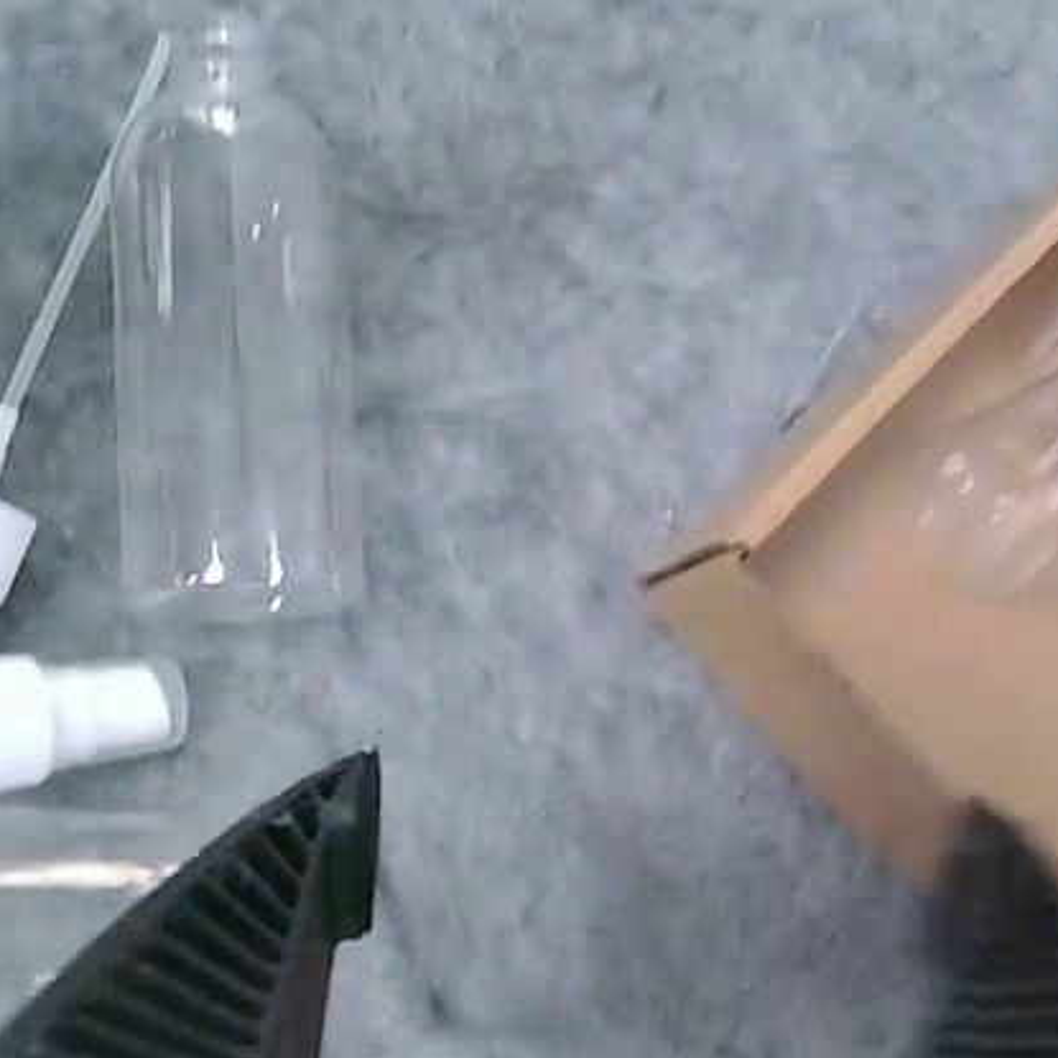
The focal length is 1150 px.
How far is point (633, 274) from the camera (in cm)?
26.2
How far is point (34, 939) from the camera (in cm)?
20.9
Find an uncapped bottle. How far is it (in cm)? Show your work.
Pixel: (233, 383)
Edge pixels: (112, 327), (347, 314)
Size in pixels = sqrt((347 - 112)^2 + (327 - 314)^2) = 235 px
Physical size ≈ 4.7 cm
Distance from the camera = focal length * physical size / size in pixels = 1150 * 4.7 / 235 = 23.0 cm
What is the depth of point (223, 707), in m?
0.22
